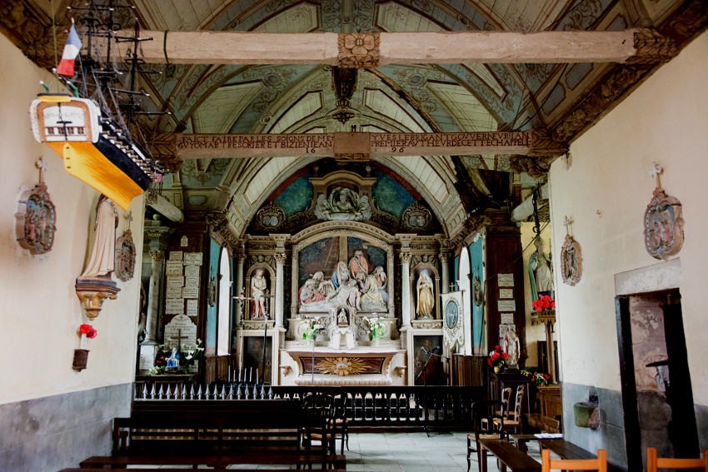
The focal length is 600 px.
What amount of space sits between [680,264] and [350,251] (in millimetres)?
11954

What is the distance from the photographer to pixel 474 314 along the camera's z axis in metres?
13.4

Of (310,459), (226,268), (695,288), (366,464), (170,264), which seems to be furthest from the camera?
(226,268)

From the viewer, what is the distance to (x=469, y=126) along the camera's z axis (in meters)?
11.2

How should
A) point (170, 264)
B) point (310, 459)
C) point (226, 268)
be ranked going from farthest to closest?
1. point (226, 268)
2. point (170, 264)
3. point (310, 459)

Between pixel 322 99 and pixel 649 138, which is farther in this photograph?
pixel 322 99

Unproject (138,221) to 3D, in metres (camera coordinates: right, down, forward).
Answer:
(-2.84, -0.19, 7.94)

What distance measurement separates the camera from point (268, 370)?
52.0 ft

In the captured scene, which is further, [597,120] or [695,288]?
[597,120]

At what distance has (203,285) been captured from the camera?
41.8ft

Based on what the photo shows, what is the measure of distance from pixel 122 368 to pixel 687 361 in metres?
6.31

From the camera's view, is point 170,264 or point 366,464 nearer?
point 366,464

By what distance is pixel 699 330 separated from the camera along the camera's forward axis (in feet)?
16.0

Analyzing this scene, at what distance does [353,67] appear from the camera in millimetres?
5812

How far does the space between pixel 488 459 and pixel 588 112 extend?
518 centimetres

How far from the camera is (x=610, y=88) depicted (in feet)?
20.5

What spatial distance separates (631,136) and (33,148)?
226 inches

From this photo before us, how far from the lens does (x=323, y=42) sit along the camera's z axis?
5.57 m

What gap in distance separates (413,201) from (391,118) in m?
3.26

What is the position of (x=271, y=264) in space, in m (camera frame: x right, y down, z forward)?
(-2.27, 0.78, 16.47)

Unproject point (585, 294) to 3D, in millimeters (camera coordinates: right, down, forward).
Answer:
(2741, 689, 7102)

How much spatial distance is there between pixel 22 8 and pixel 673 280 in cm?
604

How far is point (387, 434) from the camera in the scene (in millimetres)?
10523
